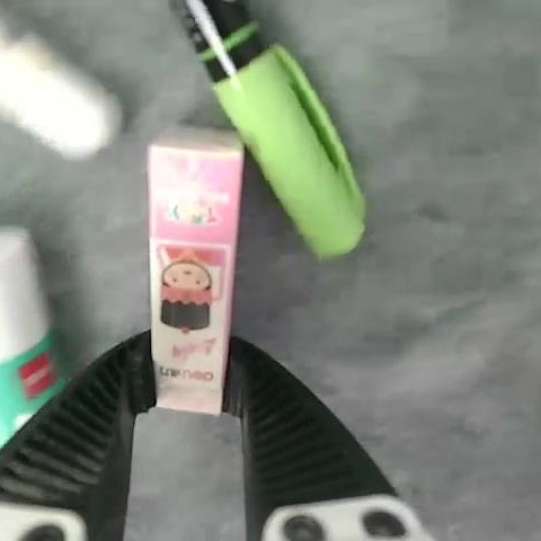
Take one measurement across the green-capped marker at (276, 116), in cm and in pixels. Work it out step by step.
Actual size ≈ 1.7 cm
Endpoints: (241, 138), (316, 92)
Apparent size = sqrt((316 - 241)^2 + (138 - 92)^2) = 88 px
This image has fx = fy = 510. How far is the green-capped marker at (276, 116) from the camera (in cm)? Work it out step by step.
Distance = focal length * actual size / apparent size = 510 * 1.7 / 88 = 9.9 cm
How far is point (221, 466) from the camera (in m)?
0.144
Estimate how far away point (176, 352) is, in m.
0.114
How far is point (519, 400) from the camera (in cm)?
12.9
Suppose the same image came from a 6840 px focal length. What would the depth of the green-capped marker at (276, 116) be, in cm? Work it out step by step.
Distance = focal length * actual size / apparent size = 6840 * 1.7 / 88 = 132.1 cm
